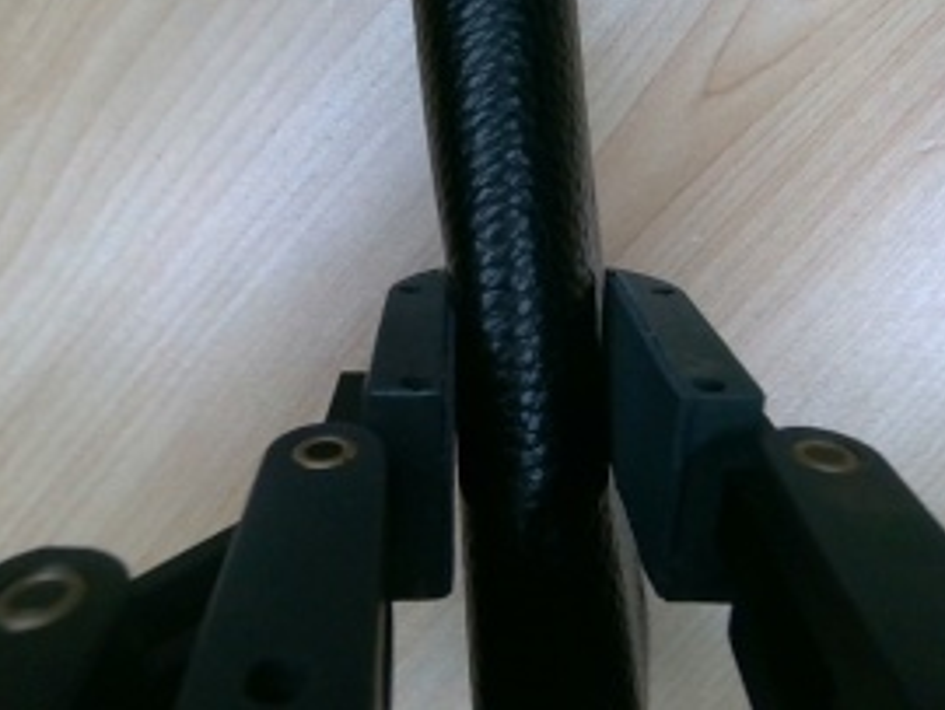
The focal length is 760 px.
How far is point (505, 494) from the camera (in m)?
0.091
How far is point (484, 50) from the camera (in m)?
0.097
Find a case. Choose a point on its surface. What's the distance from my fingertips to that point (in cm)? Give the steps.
Where the fingertips would meet: at (524, 334), depth ≈ 11.2 cm
Case: at (495, 82), depth ≈ 9.6 cm
Ahead = object depth − fingertip depth = 9.6 − 11.2 = -1.6 cm
Right of the fingertips ≈ -0.5 cm
Down from the fingertips ≈ -3.3 cm
Straight-line distance = √(ahead² + right² + down²) = √((-1.6)² + (-0.5)² + (-3.3)²) = 3.7 cm
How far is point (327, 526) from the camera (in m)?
0.062
